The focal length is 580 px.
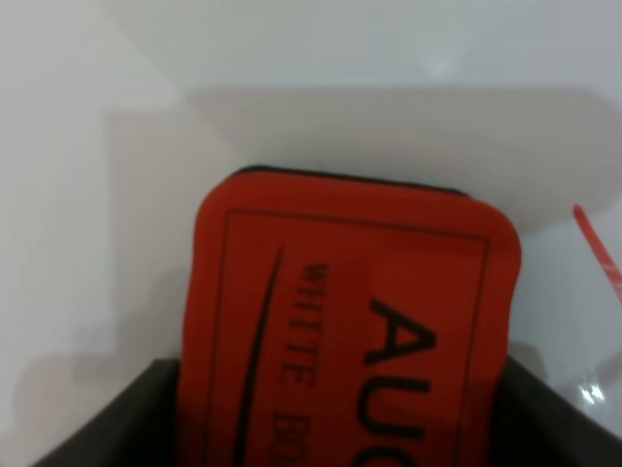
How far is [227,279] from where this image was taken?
0.094m

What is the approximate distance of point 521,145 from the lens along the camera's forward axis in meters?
0.127

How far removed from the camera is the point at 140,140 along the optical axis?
127 millimetres

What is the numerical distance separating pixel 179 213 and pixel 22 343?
4.6 centimetres

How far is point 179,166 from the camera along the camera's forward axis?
0.418 feet

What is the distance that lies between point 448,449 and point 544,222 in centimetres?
5.9

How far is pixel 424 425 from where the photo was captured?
94 millimetres

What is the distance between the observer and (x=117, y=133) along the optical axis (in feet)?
0.414

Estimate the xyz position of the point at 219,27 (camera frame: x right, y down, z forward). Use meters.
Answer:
(-0.019, -0.044, 0.123)

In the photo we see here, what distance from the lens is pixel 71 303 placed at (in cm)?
13.1

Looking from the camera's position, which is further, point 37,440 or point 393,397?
point 37,440

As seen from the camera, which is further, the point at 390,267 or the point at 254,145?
the point at 254,145

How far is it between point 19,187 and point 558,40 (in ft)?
0.390

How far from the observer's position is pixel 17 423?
0.443ft

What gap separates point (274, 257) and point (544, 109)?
72mm

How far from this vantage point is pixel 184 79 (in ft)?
0.409

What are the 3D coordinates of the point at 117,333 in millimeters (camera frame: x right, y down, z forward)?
(-43, 21, 132)

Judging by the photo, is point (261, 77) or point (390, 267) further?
point (261, 77)

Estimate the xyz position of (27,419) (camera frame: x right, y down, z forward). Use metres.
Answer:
(-0.064, 0.042, 0.135)

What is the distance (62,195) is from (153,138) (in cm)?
2.3

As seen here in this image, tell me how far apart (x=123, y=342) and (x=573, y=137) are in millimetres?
109
